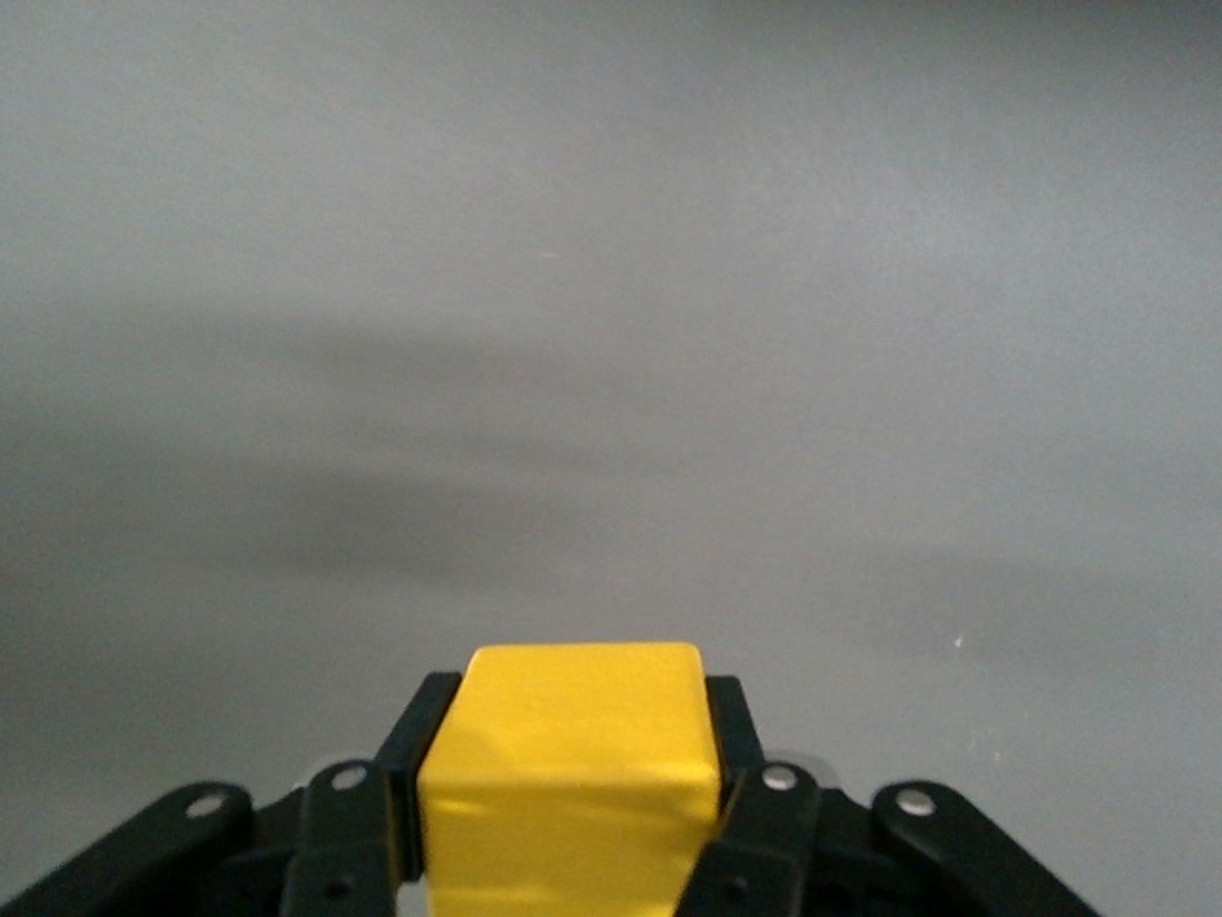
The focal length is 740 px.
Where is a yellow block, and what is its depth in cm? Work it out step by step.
Location: (569, 778)
Endpoints: (419, 780), (718, 780)
Span in pixels = 718 − 419 = 299 px
Real span ≈ 4.8 cm
Distance from the camera = focal length × real span / span in pixels = 740 × 4.8 / 299 = 11.9 cm
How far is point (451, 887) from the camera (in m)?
0.120
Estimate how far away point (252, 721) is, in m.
0.461
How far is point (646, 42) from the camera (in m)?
0.329
